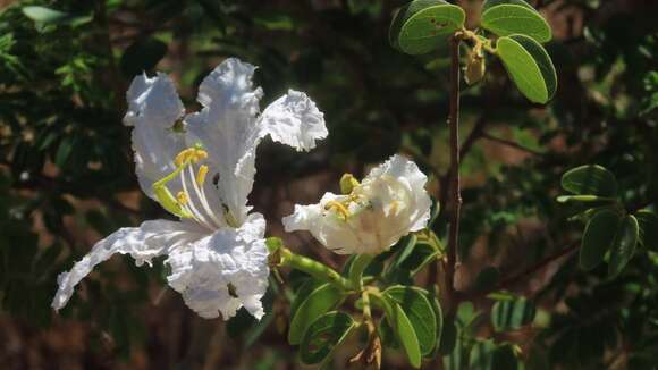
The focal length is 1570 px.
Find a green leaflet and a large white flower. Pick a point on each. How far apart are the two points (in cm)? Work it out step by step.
Green leaflet: pixel (528, 67), depth ≈ 44.4 cm
Large white flower: pixel (204, 186), depth ≈ 49.2 cm
Gap across the image ≈ 10.1 cm
Depth gap = 49.2 - 44.4 = 4.8 cm
Distance = sqrt(gap across the image^2 + depth gap^2) = sqrt(10.1^2 + 4.8^2) = 11.2 cm
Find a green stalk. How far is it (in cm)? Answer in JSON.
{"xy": [310, 267], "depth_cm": 46.7}
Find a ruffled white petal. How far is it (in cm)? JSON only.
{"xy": [246, 128], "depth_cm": 48.4}
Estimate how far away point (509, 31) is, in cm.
45.3
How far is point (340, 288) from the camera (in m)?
0.475
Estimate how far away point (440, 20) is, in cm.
44.4
